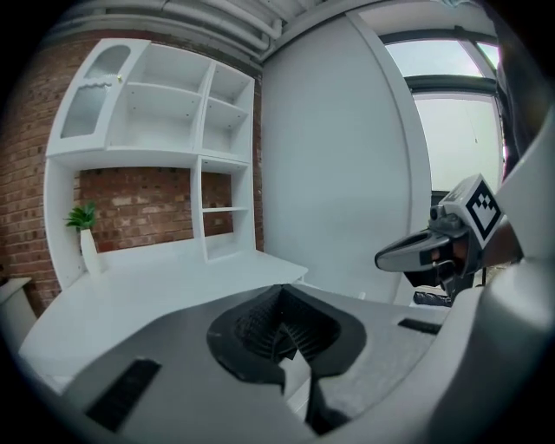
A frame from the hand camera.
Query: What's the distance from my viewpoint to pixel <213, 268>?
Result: 53.7 cm
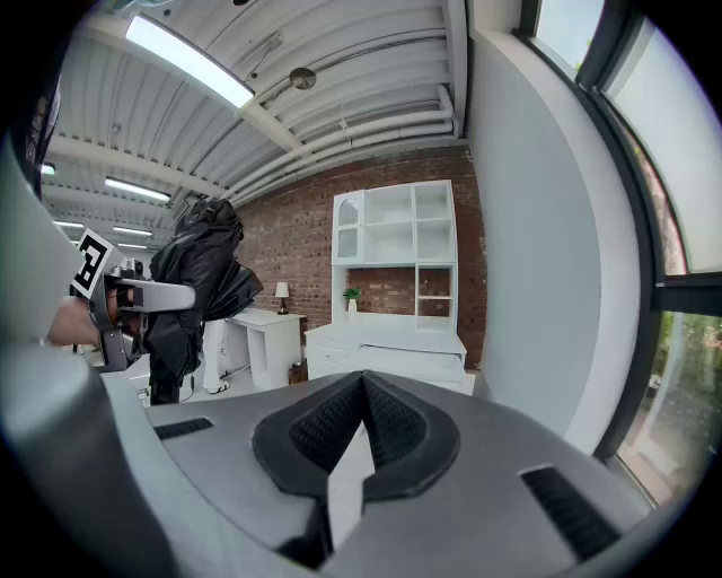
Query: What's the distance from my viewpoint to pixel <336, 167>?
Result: 193.7 cm
